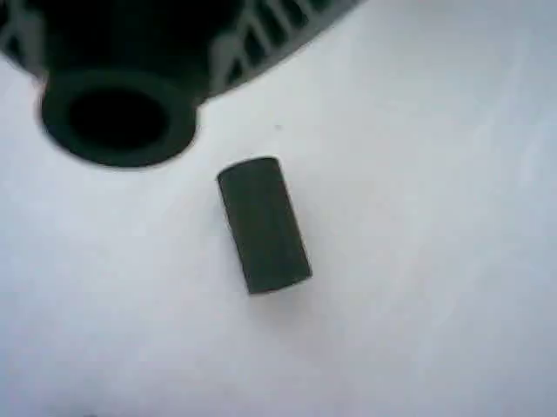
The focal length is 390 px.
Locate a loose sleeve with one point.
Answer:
[262,224]

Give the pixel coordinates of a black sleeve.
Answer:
(117,117)

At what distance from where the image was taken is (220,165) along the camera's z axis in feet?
0.82
